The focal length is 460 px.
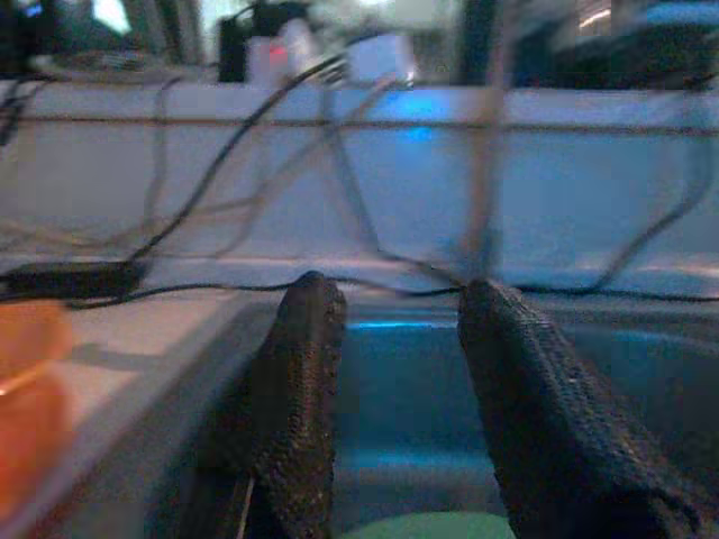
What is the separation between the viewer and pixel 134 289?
1.752ft

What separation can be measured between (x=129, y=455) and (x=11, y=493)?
49mm

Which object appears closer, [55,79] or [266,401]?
[266,401]

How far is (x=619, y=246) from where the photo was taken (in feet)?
1.757

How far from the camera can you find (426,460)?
0.490m

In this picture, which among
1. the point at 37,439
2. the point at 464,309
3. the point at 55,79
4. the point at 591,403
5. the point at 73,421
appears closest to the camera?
the point at 591,403

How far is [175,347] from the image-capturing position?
0.387m

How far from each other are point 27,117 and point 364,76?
37.7 centimetres

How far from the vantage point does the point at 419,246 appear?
538 mm

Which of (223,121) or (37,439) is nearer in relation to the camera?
(37,439)

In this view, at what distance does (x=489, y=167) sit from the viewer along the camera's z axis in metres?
0.500

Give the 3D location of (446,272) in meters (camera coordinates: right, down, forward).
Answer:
(0.098, 0.006, 0.529)

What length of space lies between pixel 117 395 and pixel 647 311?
50.9 cm

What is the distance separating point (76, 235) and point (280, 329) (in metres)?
0.577

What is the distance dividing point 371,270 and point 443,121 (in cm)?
18.5

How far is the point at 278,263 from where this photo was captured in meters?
0.550

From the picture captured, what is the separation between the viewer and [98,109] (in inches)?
19.53

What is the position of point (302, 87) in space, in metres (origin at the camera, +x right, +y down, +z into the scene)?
(-0.063, -0.191, 0.481)

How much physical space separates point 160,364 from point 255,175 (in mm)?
244

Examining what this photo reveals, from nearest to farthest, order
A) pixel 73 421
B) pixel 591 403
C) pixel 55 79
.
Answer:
pixel 591 403 → pixel 73 421 → pixel 55 79

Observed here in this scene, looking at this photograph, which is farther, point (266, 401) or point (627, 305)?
point (627, 305)

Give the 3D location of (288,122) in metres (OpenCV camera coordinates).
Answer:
(-0.081, -0.157, 0.491)

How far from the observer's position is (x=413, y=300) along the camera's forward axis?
52.9cm
